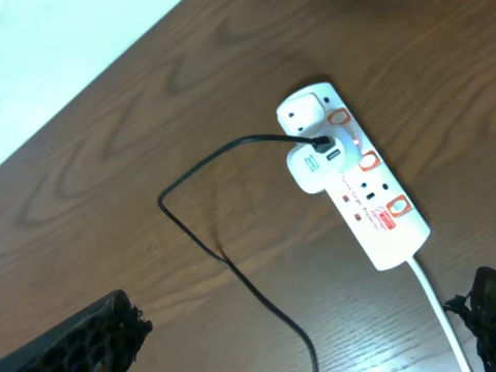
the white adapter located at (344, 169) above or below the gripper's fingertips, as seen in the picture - above
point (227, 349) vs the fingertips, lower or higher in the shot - lower
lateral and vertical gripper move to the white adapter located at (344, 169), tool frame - right: 5.2 cm / down: 5.1 cm
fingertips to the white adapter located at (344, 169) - 24.0 cm
